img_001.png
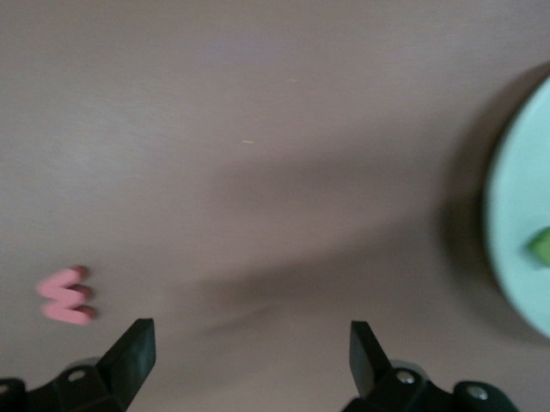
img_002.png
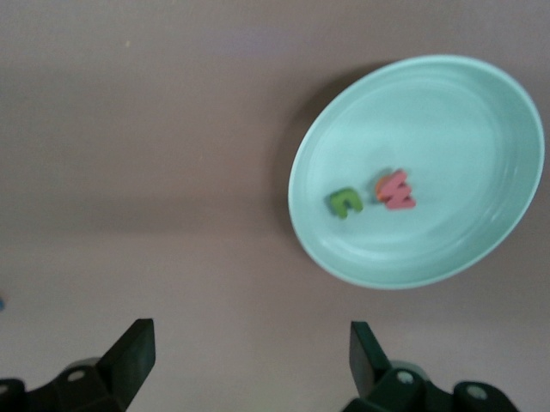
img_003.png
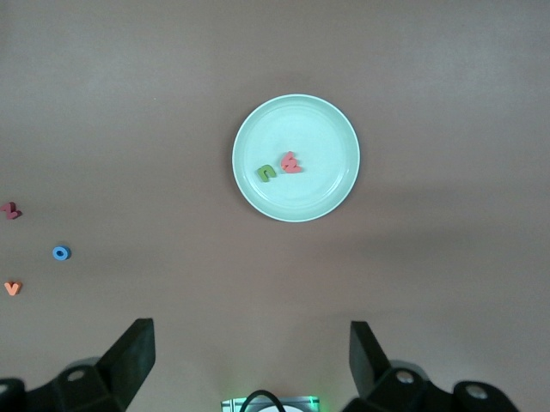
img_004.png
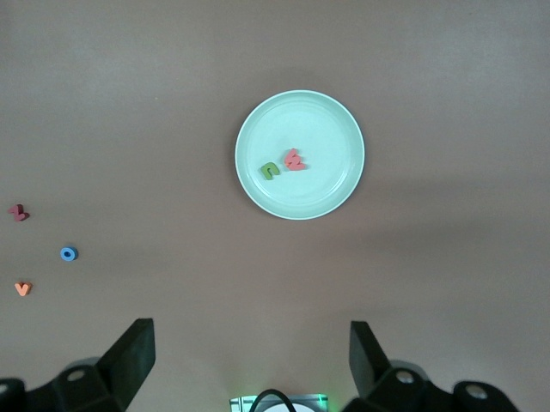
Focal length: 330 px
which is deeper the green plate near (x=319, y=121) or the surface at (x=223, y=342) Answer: The surface at (x=223, y=342) is the farther one.
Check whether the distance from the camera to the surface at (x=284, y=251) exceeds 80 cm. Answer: no
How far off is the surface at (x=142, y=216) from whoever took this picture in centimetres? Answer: It's about 55.9 cm away.
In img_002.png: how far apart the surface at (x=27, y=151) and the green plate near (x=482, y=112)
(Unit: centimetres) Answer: Looks like 36.1 cm.
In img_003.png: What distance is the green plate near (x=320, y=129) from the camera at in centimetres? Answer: I'd say 52.3 cm.
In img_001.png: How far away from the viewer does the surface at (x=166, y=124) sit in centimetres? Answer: Depth: 19.5 cm.
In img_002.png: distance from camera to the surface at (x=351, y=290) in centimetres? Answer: 34.4 cm from the camera.
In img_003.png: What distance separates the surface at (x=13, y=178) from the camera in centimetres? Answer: 53.6 cm or so.
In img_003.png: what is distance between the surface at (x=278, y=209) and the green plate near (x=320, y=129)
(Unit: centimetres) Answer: The distance is about 14.6 cm.
